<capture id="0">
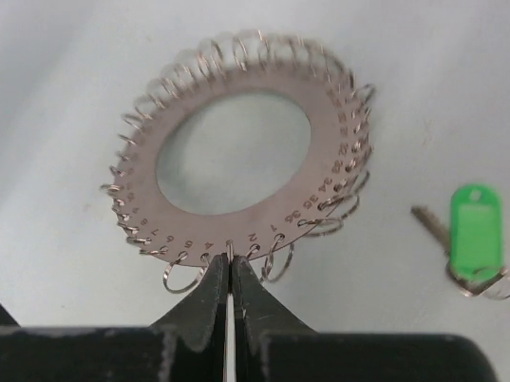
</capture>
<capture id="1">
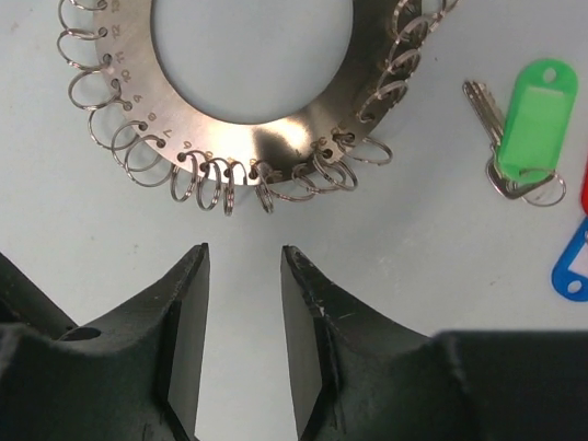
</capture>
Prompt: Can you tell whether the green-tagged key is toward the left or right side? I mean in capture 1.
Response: right

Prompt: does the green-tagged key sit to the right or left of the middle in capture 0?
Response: right

